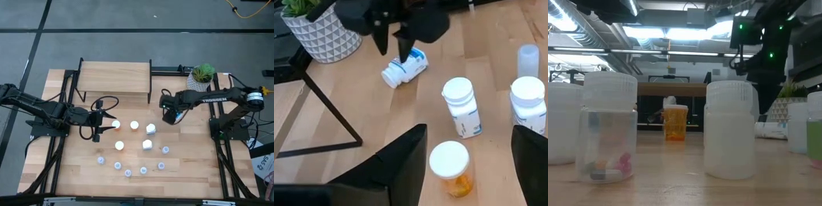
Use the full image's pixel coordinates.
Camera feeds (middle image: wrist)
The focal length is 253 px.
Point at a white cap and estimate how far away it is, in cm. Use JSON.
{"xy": [450, 167], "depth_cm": 27.8}
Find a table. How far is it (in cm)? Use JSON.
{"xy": [401, 116], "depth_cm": 43.9}
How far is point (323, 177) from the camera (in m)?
0.386
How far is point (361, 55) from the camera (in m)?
0.605
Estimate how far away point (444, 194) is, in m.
0.327
